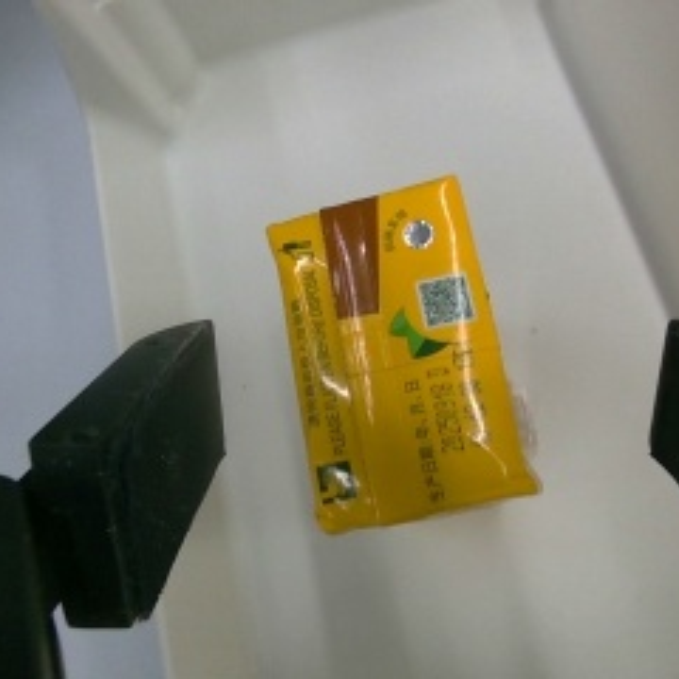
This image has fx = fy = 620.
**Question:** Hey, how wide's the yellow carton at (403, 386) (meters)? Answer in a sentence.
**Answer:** Edge to edge, the yellow carton at (403, 386) spans 0.04 m.

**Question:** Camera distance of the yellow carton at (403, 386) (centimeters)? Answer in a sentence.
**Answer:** The camera is separated from the yellow carton at (403, 386) by 11 cm.

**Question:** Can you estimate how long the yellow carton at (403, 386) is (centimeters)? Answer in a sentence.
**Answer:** The physical length of the yellow carton at (403, 386) comes to roughly 6 cm.

